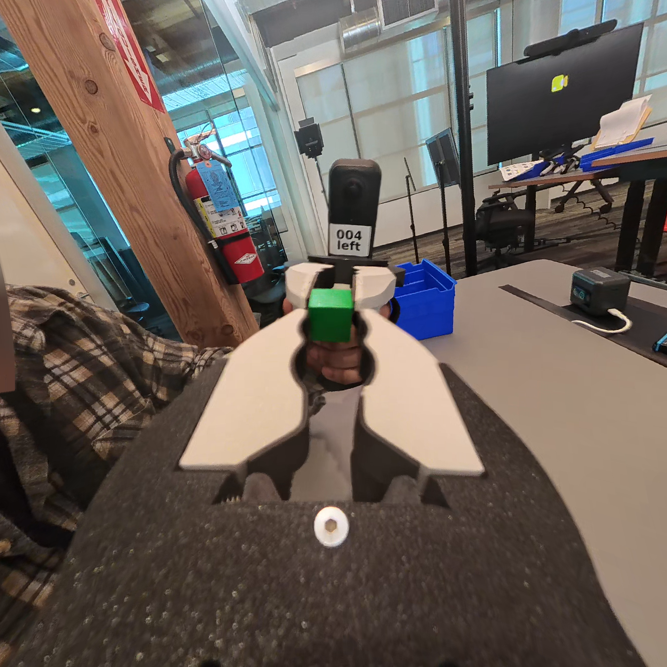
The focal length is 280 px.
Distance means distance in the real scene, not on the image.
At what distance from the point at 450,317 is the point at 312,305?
441 mm

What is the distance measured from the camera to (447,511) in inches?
2.05

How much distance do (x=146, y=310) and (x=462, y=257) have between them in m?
3.474

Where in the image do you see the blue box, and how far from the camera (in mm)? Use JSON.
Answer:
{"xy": [426, 303], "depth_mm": 495}

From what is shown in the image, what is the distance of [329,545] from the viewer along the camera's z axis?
0.047 m

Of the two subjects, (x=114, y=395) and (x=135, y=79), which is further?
(x=135, y=79)

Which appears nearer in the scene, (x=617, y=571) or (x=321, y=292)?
(x=321, y=292)

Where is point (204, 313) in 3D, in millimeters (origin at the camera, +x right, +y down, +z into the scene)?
(-366, -57, 797)

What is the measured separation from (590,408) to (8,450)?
1.873 ft

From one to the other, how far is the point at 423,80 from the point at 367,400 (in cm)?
576.8

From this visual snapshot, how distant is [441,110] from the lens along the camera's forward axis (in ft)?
14.266

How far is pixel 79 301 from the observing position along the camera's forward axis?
1.098ft

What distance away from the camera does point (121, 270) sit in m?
2.559

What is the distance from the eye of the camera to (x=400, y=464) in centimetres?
6.5

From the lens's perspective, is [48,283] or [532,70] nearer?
[48,283]

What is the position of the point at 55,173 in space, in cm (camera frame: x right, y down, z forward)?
(-328.7, -188.9, 330.3)

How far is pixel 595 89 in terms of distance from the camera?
125.87 inches

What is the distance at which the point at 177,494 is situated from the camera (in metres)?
0.057
